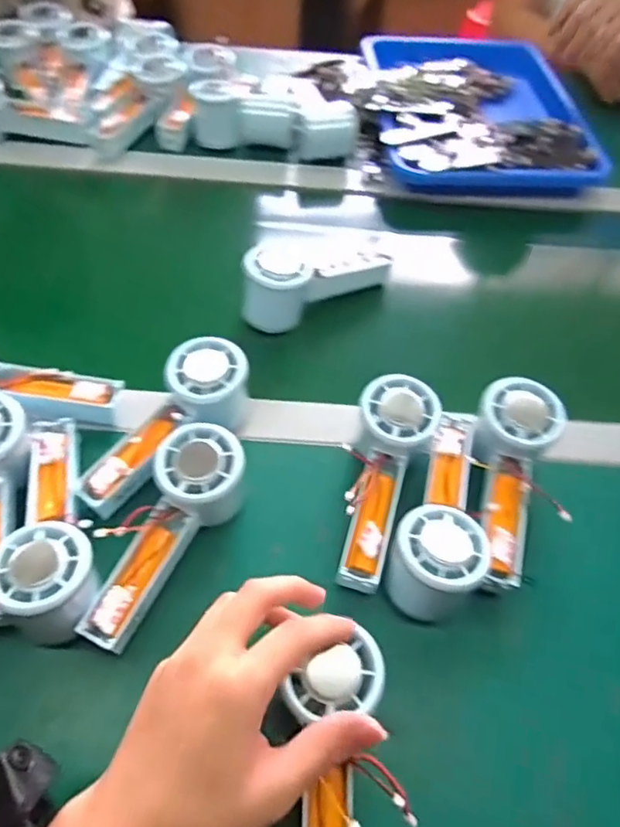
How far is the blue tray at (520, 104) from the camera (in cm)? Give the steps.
Edges: (388, 155), (611, 161)
Real size ≈ 27.8 cm
Size in pixels = √((611 - 388)² + (161 - 155)²) = 223 px
Focal length ≈ 590 px
Distance = focal length · real size / size in pixels = 590 · 27.8 / 223 = 73.6 cm
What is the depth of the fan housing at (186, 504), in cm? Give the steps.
Edges: (222, 426), (118, 655)
Real size ≈ 16.9 cm
Size in pixels = √((222 - 118)² + (655 - 426)²) = 252 px
Distance = focal length · real size / size in pixels = 590 · 16.9 / 252 = 39.6 cm
